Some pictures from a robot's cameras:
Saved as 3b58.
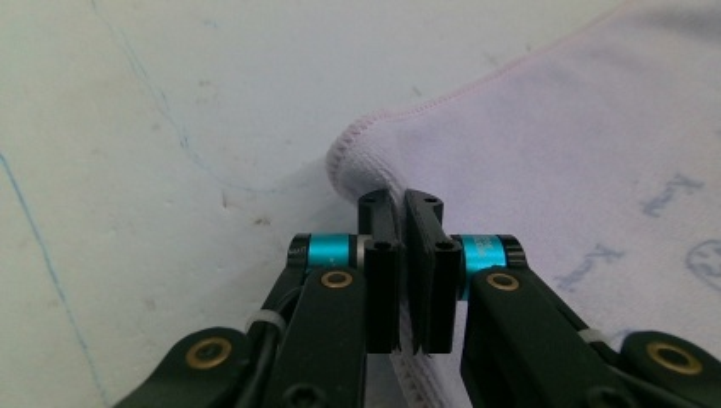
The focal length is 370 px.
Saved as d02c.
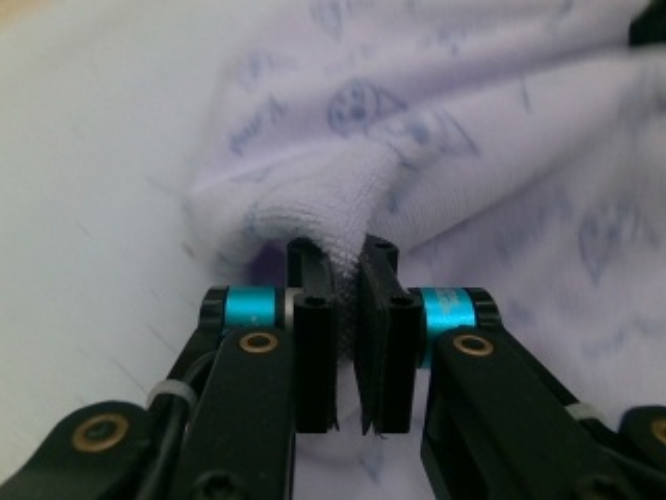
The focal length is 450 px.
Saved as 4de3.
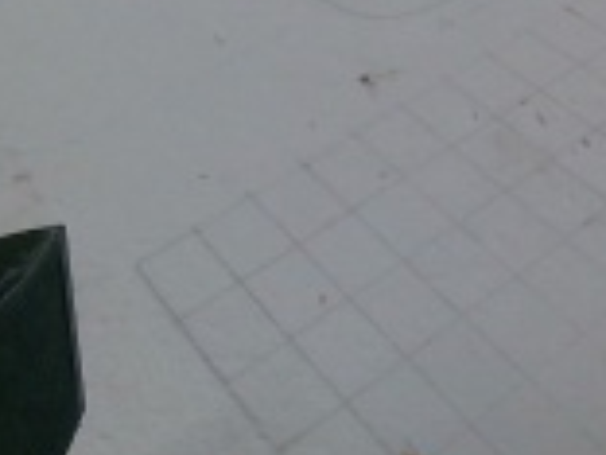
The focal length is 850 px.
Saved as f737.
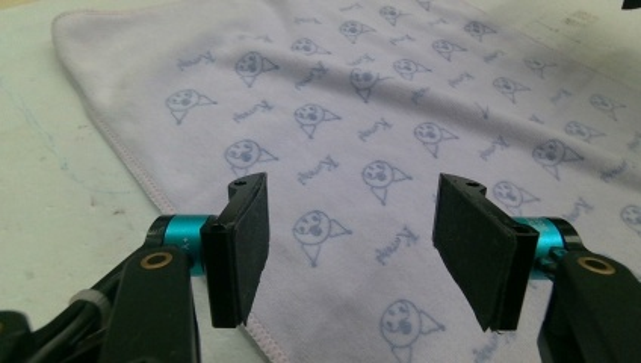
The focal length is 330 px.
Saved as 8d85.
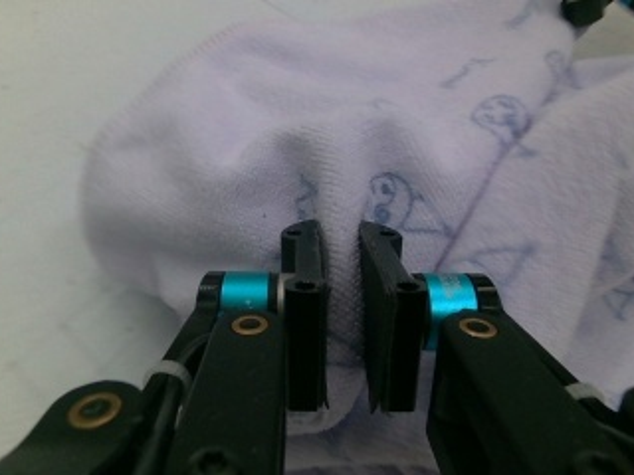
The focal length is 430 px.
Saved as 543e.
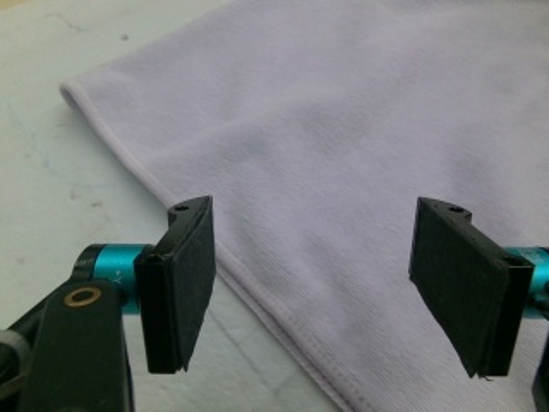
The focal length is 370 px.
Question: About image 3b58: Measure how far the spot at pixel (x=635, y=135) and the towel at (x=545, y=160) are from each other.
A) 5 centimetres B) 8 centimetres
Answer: A

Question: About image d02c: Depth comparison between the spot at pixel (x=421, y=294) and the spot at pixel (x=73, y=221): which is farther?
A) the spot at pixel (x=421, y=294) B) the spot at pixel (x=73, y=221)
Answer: B

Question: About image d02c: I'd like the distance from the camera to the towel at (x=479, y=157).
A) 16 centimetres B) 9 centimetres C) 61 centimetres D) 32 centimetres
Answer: A

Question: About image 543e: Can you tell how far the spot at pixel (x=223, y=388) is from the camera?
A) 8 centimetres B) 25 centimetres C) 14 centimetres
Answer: C

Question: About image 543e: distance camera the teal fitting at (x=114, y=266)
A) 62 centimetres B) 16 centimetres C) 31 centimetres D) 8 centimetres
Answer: D

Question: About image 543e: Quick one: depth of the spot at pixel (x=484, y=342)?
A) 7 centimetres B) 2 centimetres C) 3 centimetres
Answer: A

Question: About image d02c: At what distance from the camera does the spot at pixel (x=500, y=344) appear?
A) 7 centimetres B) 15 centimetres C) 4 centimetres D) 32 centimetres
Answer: A

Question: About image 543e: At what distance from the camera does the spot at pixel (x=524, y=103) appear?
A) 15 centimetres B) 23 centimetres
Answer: B

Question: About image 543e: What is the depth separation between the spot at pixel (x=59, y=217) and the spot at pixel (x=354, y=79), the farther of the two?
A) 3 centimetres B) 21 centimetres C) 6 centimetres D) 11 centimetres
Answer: C

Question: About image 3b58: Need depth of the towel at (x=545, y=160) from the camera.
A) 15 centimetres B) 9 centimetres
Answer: A

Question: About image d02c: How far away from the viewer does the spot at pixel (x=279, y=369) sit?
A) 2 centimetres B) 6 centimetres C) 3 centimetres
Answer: B

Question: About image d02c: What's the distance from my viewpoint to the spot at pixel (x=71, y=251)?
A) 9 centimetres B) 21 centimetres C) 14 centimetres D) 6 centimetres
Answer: B

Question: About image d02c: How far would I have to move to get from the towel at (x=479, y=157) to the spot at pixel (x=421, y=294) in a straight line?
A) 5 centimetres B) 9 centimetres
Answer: B

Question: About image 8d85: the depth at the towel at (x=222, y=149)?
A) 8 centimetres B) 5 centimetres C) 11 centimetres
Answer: C

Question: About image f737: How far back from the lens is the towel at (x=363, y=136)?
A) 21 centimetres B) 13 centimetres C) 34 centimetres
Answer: A

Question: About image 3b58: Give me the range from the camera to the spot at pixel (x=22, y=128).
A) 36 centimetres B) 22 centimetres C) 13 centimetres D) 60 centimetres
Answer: C

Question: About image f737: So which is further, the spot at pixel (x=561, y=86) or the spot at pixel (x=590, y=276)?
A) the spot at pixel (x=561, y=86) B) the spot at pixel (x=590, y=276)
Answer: A

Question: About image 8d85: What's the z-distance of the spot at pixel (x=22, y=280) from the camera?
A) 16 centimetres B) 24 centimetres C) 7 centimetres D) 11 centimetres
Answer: A

